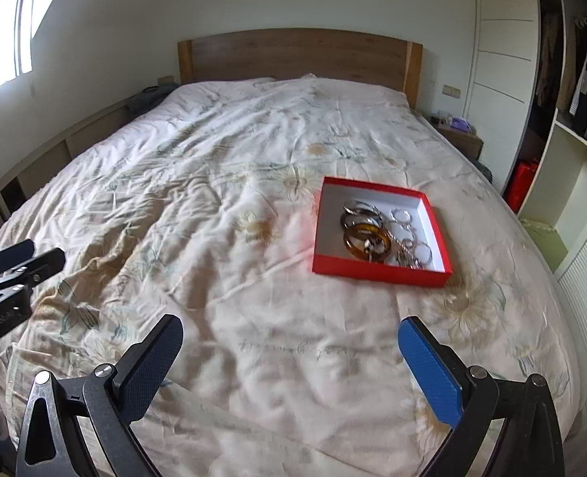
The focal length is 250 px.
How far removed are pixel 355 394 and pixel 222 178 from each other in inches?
19.37

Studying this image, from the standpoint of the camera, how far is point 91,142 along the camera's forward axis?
1305 millimetres

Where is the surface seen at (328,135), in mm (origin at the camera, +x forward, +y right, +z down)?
(764, 113, -330)

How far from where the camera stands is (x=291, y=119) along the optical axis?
90.2 centimetres

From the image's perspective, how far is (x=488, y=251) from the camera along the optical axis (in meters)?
0.359

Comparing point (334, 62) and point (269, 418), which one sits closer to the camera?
point (269, 418)

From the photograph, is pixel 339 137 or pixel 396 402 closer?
pixel 396 402

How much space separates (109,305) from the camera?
0.290m

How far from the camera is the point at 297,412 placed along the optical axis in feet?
0.677

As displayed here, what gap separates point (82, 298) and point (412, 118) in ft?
4.733

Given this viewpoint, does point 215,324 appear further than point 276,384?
Yes

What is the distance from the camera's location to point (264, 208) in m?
0.454

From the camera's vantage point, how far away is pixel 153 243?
395 millimetres

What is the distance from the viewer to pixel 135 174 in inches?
21.83

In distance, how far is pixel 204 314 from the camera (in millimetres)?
308

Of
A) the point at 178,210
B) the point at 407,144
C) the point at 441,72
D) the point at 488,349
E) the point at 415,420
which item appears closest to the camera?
the point at 415,420

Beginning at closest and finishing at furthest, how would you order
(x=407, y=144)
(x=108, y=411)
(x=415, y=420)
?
(x=108, y=411) → (x=415, y=420) → (x=407, y=144)

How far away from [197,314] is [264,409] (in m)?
0.151

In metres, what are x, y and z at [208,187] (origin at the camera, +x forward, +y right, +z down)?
(0.515, -0.182, -0.111)

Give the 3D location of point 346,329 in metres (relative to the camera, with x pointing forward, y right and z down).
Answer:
(0.279, 0.062, 0.106)

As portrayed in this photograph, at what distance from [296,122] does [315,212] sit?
569 millimetres

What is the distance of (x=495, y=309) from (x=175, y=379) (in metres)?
0.439

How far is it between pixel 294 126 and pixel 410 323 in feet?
2.795
